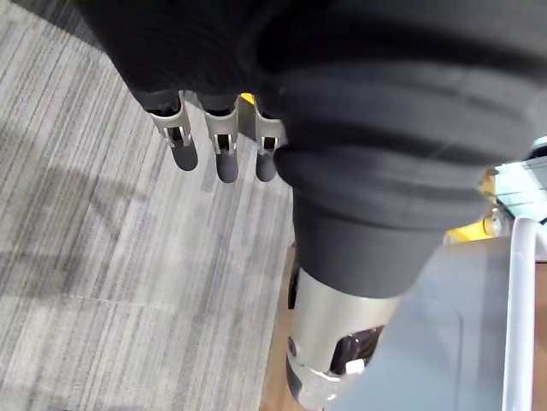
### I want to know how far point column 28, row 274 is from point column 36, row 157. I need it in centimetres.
roughly 20.1 centimetres

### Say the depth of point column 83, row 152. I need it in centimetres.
roughly 49.2 centimetres

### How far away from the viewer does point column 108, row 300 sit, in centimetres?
roughly 49.1 centimetres

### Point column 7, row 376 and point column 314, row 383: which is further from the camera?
point column 7, row 376

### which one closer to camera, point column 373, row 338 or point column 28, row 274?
point column 373, row 338

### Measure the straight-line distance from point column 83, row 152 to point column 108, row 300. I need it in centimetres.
roughly 28.2 centimetres

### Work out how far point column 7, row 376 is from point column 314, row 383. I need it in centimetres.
roughly 56.5 centimetres

